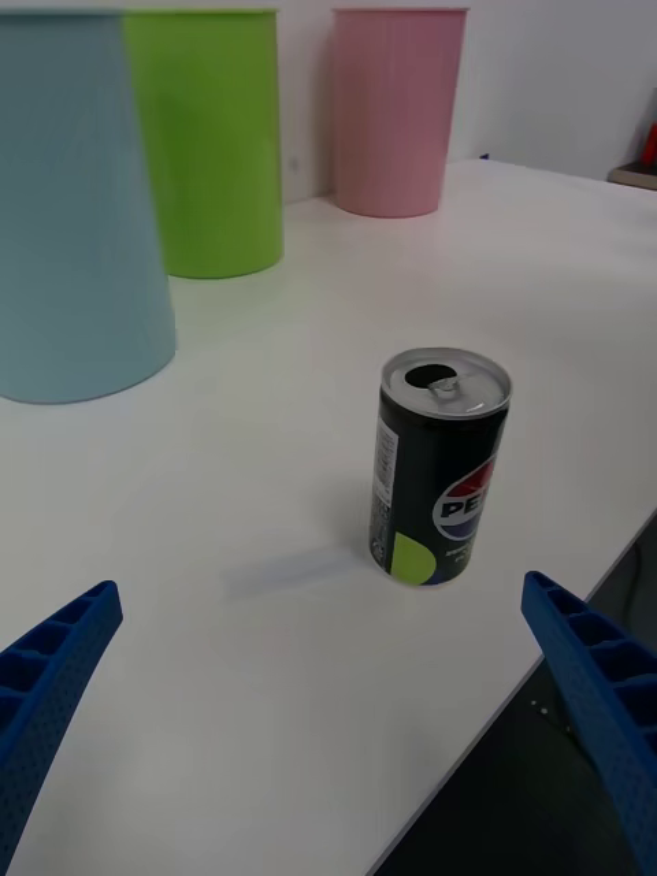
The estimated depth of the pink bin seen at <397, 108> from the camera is 64 cm.
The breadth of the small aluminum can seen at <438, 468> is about 5 cm.
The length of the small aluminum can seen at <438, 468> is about 11 cm.
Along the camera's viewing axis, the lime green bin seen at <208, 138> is 48 cm out.
